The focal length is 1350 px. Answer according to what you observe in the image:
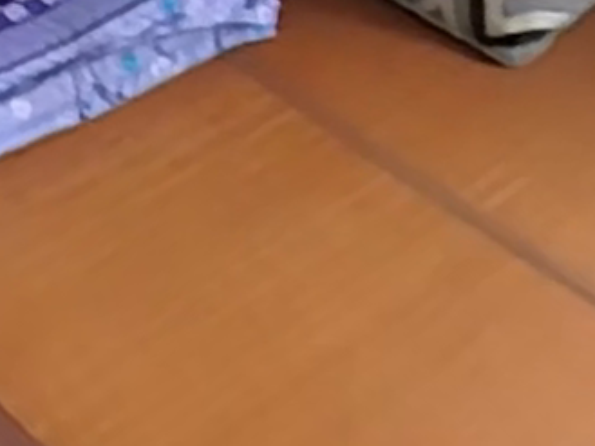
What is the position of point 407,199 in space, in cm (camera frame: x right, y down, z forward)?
(13.7, -3.0, 170.4)

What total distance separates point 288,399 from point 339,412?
0.06m

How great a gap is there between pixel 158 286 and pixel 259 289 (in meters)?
0.12

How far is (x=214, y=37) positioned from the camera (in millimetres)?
1846

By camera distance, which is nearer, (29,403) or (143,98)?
(29,403)

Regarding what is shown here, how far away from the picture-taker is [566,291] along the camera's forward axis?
1625 millimetres

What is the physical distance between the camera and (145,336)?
1466mm

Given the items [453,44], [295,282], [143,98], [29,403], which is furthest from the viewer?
[453,44]

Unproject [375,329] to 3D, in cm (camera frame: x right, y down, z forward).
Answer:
(8.7, 12.0, 154.8)

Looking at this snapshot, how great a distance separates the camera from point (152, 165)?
165.6cm

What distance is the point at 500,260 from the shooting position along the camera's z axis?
165.8 centimetres

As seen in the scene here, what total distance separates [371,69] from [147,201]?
48.5 centimetres

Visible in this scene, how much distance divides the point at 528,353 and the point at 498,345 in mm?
35

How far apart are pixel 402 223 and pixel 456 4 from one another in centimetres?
46.0

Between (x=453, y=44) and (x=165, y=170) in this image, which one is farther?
(x=453, y=44)

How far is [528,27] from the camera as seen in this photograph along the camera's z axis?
1948 mm

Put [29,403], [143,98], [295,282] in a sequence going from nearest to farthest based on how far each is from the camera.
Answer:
[29,403], [295,282], [143,98]

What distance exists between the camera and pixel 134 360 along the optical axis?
56.87 inches

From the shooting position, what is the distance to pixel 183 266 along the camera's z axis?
5.052 ft

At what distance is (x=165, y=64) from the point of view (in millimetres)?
1811

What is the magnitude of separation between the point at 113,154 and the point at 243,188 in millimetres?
171

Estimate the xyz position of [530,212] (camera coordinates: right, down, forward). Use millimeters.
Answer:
(296, -14, 1753)
